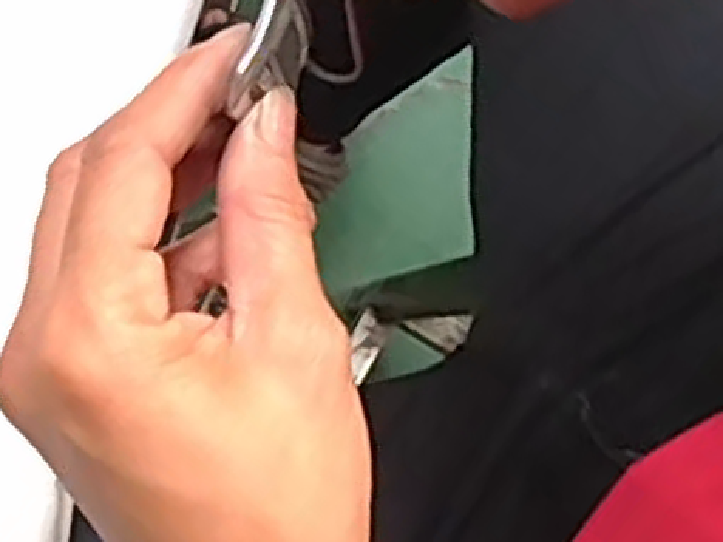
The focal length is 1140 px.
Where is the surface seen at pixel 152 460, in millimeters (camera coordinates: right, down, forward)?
(-37, 34, 201)

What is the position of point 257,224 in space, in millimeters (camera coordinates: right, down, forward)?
(-21, -9, 230)

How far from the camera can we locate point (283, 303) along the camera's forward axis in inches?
8.76

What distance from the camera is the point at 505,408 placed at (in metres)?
0.436

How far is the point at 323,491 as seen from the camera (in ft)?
0.720

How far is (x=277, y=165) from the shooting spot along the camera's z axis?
23.5cm

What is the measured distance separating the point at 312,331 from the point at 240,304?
1.5 cm

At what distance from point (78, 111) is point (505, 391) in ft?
0.623

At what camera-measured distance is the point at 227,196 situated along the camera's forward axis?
9.13 inches

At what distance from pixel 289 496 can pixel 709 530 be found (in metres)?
0.163

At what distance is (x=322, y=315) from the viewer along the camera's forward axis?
0.225 metres

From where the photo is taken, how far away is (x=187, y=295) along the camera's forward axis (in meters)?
0.255

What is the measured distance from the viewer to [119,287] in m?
0.204

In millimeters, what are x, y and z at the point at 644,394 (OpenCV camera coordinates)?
(95, 42, 411)

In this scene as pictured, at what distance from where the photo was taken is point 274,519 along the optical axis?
210 mm

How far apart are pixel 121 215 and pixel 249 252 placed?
1.20 inches

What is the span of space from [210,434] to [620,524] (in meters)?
0.177

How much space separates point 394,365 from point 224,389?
0.833 meters
